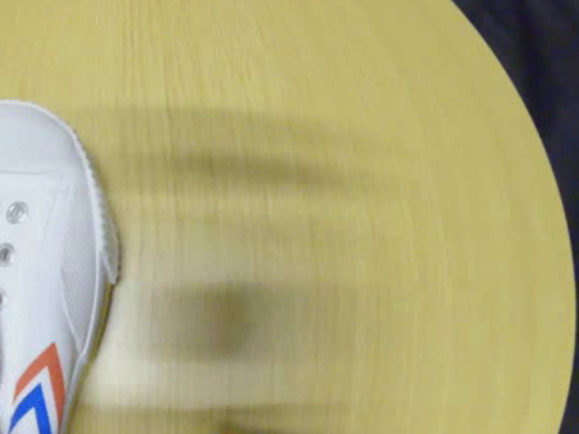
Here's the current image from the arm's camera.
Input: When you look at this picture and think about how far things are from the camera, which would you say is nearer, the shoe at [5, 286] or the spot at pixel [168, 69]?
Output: The shoe at [5, 286]
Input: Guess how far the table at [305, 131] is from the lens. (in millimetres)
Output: 226 mm
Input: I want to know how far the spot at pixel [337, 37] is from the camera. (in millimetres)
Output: 273 mm
